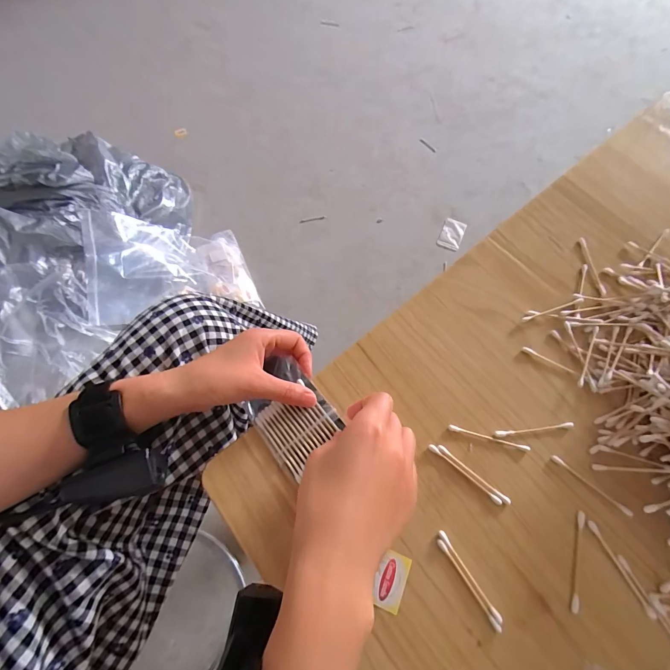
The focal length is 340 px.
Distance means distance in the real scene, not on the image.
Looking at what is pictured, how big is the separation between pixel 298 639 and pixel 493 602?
0.179 m

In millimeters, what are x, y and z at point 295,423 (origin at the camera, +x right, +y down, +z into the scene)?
(-36, 79, 305)

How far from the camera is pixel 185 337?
0.337m

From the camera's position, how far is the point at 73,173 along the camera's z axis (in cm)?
70.9

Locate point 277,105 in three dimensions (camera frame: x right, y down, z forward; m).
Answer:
(-0.201, -0.806, 1.190)

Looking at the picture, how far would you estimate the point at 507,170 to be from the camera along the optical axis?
1.023 meters

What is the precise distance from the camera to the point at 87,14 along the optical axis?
4.212 feet

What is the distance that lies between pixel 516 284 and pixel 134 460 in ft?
1.279

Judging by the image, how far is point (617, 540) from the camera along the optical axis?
272mm

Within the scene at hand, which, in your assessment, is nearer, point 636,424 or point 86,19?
point 636,424

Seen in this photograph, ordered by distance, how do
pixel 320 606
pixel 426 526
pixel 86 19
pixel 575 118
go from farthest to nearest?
pixel 86 19, pixel 575 118, pixel 426 526, pixel 320 606

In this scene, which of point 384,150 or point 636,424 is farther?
point 384,150

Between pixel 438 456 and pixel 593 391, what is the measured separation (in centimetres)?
15.9

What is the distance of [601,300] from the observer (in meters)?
0.348

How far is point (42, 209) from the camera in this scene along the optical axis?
70.0 cm

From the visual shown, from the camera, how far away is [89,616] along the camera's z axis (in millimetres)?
278

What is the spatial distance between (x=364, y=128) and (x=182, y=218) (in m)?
0.660

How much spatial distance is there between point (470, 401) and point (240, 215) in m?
0.948

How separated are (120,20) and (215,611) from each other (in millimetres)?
1888

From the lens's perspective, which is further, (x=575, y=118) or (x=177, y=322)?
(x=575, y=118)

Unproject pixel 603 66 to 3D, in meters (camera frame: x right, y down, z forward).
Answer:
(1.016, -1.016, 1.283)

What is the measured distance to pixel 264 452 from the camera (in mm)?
302

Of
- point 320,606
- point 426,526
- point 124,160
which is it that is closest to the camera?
point 320,606
